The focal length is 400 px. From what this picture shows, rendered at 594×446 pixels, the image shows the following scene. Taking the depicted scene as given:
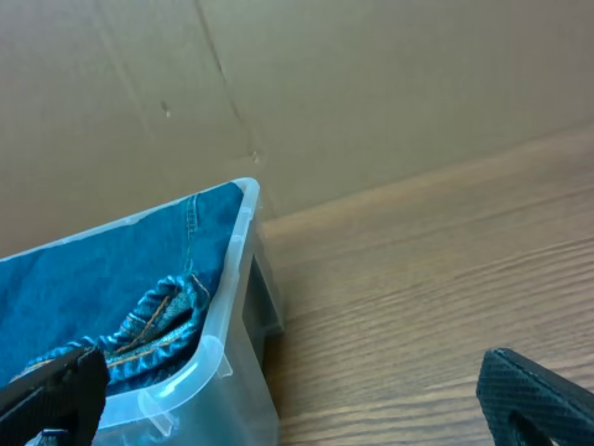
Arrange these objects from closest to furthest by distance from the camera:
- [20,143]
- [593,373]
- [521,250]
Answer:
[593,373]
[521,250]
[20,143]

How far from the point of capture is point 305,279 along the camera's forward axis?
46.7cm

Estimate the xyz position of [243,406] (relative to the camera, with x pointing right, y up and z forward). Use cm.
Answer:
(-3.2, -10.8, 23.5)

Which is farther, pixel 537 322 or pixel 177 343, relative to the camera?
pixel 537 322

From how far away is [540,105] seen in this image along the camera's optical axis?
0.573m

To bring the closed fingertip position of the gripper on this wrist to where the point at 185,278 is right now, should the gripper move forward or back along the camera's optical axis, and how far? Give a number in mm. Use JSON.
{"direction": "forward", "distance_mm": 128}

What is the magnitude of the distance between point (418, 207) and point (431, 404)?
0.293 m

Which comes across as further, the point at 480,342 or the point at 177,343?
the point at 480,342

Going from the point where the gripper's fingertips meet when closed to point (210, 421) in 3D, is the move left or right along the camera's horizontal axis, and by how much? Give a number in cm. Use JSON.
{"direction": "left", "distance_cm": 4.3}

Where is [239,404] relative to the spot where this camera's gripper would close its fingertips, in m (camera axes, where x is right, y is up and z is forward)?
(-0.032, -0.070, 0.137)

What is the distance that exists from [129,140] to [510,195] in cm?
53.5

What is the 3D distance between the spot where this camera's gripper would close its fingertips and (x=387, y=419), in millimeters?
220

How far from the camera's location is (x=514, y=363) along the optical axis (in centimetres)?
8.3

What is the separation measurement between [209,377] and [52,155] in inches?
23.01

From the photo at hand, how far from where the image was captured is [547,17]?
0.531 m

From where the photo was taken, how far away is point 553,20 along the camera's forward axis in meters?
0.531

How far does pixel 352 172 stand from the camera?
2.041ft

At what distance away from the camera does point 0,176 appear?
0.638 m

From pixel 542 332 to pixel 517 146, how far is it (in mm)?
372

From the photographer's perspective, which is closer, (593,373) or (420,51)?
(593,373)

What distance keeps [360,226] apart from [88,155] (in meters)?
0.433

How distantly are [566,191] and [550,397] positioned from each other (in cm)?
45.9

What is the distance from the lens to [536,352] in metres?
0.286

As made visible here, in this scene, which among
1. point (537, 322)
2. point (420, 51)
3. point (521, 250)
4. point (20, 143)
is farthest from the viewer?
point (20, 143)

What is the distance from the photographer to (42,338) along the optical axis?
1.000 feet

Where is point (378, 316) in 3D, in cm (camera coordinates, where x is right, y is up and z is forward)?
(7.5, -8.6, 37.2)

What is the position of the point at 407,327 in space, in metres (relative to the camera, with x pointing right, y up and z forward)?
(0.095, -0.090, 0.347)
